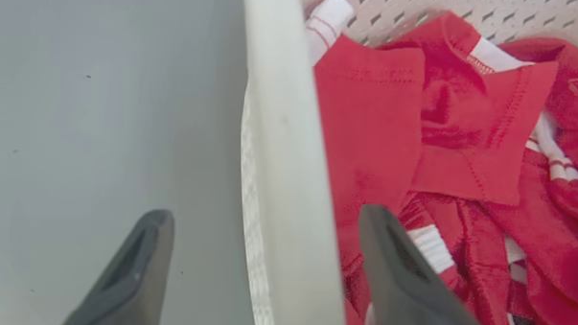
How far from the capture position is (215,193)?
9.43 inches

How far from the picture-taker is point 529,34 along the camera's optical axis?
261 mm

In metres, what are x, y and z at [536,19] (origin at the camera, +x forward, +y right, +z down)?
(0.249, 0.129, -0.075)

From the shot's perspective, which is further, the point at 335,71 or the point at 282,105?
the point at 335,71

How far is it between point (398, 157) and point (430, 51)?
58 millimetres

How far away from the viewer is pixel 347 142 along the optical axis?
0.200 m

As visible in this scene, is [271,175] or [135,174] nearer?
[271,175]

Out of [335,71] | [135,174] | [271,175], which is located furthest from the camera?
[135,174]

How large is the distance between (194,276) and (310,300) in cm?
17.1

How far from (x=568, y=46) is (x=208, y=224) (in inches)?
8.49

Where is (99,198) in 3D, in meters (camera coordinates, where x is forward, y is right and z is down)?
(0.229, -0.094, 0.018)

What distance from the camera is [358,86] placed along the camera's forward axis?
20.7cm

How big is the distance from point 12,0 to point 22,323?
0.540ft

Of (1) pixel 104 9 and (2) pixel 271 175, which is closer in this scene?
(2) pixel 271 175

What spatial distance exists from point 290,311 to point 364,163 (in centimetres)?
13.6

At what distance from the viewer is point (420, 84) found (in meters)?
0.212

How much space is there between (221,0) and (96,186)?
12.4 cm

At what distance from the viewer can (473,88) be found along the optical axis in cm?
22.9

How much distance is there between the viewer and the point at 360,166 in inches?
7.85

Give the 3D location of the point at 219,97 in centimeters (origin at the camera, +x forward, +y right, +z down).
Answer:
(25.2, -3.8, -3.5)

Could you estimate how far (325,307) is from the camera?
0.225 ft

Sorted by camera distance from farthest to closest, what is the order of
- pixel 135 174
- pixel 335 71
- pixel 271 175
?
pixel 135 174 → pixel 335 71 → pixel 271 175

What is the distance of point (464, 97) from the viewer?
22.6 cm
